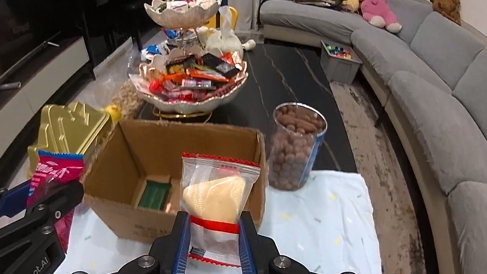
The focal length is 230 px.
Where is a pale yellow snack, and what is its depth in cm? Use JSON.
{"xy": [217, 199], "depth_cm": 11.9}
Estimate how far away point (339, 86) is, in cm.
143.7
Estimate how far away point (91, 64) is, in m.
1.534
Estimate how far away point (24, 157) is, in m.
1.070
